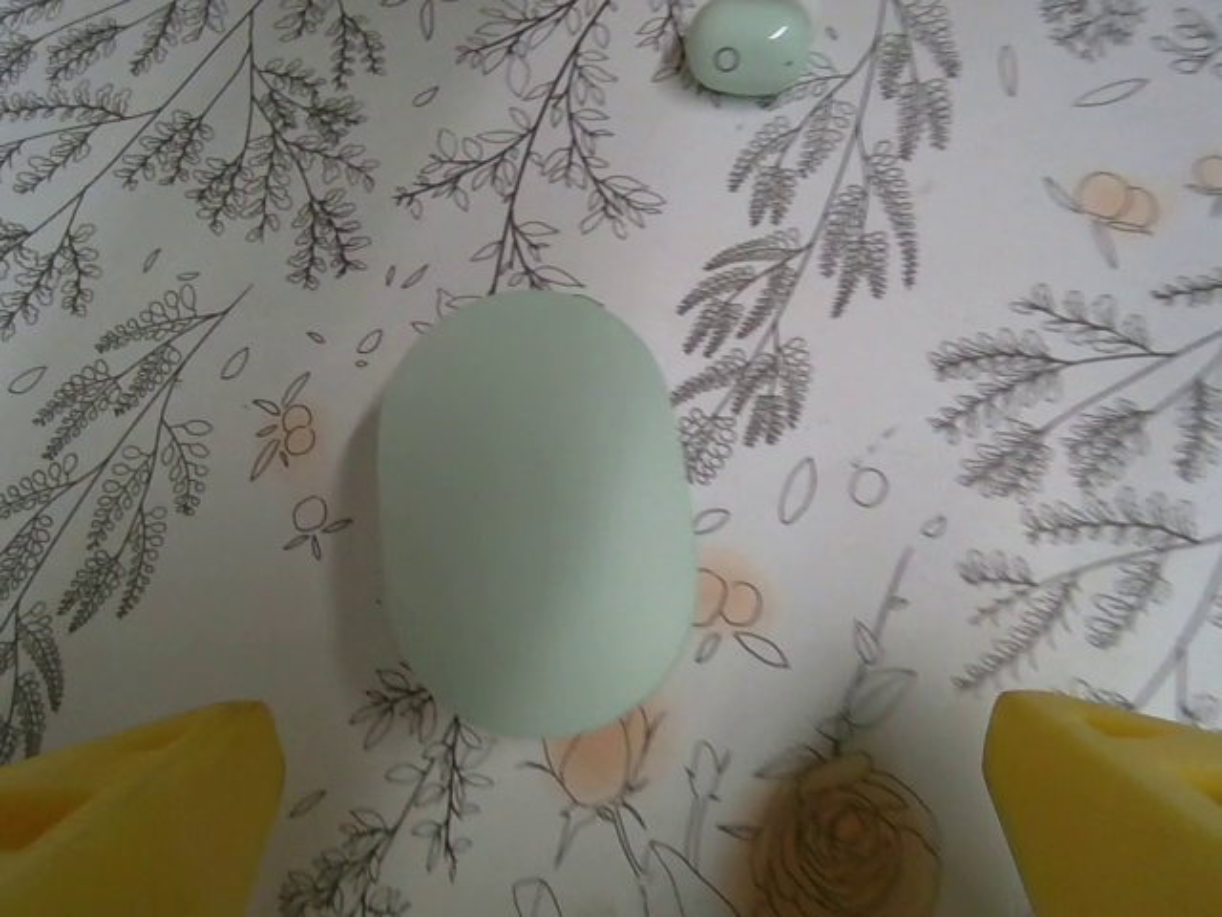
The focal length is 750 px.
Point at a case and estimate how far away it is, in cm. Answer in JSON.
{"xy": [531, 512], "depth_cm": 9.5}
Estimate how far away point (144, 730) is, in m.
0.08
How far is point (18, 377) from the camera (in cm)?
12.9
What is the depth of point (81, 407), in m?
0.13
